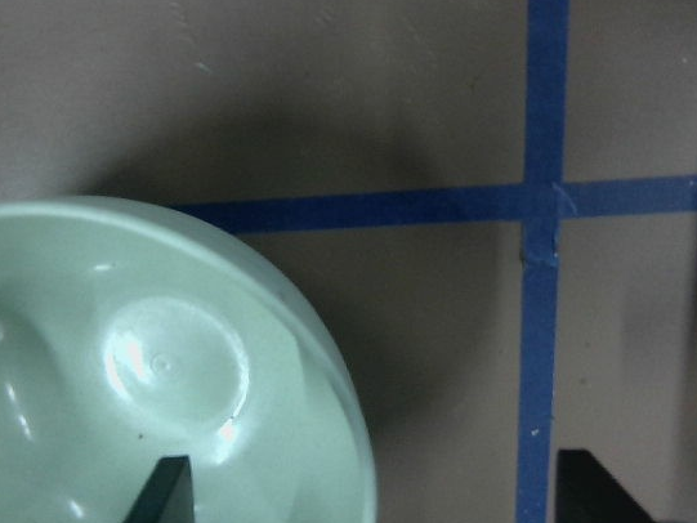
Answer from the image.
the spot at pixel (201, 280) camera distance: 169 millimetres
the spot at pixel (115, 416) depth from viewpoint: 194 millimetres
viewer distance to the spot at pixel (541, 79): 155 millimetres
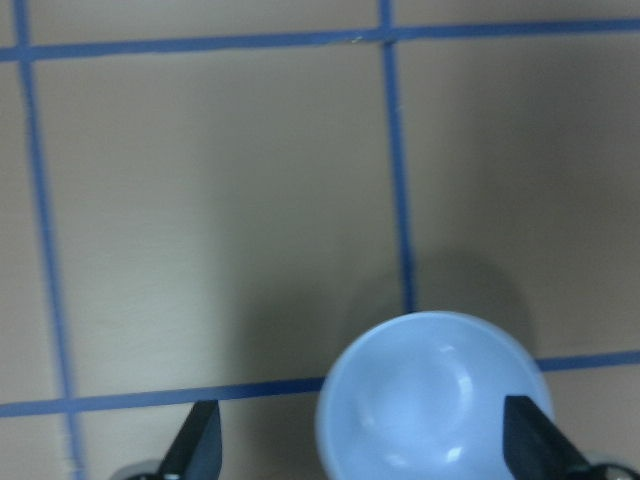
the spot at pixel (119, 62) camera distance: 333 millimetres
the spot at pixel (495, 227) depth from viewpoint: 350 millimetres
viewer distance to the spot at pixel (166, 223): 344 millimetres
